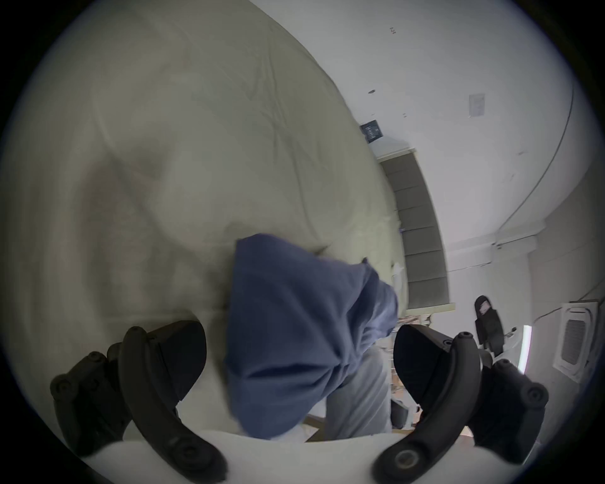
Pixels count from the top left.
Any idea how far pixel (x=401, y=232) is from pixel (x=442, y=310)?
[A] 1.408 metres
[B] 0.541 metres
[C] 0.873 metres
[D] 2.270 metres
B
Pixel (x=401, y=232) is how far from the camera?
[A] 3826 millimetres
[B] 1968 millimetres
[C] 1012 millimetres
C
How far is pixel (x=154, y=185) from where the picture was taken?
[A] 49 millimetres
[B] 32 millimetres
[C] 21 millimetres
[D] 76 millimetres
D
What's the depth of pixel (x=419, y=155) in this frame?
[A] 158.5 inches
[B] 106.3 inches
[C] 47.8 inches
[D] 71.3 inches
C
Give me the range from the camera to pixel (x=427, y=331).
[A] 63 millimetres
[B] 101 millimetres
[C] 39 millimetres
A
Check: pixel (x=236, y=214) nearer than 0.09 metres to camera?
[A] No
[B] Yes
A
